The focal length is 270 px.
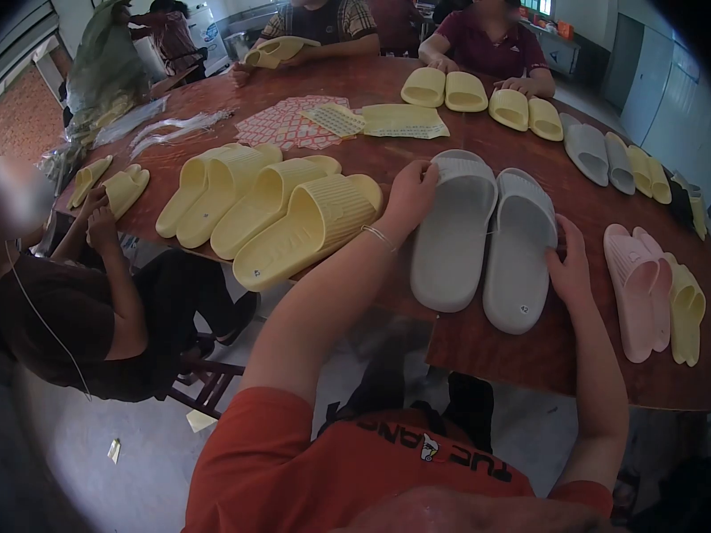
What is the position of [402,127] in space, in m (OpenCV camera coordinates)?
(0.098, -0.281, 0.497)

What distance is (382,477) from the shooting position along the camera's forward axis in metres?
0.179

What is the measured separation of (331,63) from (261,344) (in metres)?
0.960

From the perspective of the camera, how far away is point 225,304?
33.94 inches

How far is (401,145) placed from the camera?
0.467 m

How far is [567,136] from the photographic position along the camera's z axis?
0.438 meters

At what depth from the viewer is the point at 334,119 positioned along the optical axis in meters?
0.525

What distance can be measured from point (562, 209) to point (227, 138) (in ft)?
2.370

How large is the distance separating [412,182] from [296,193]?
15.6cm

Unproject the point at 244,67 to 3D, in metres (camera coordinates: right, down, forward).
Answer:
(-0.394, -0.751, 0.757)

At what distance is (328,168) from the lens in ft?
1.370

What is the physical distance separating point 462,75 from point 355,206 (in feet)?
1.659

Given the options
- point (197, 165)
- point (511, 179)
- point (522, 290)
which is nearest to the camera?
point (522, 290)

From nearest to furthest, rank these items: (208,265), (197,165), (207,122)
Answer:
(197,165) → (207,122) → (208,265)

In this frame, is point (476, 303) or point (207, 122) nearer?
point (476, 303)

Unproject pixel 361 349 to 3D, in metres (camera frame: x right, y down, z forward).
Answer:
(0.024, 0.281, 0.901)

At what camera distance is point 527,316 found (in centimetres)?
28.8

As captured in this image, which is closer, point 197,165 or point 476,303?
point 476,303

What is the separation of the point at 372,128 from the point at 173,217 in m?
0.417

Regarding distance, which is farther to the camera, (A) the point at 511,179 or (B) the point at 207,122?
(B) the point at 207,122

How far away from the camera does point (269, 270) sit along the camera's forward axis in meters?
0.352

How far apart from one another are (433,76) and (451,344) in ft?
1.988

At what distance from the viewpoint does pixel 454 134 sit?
47.8 centimetres
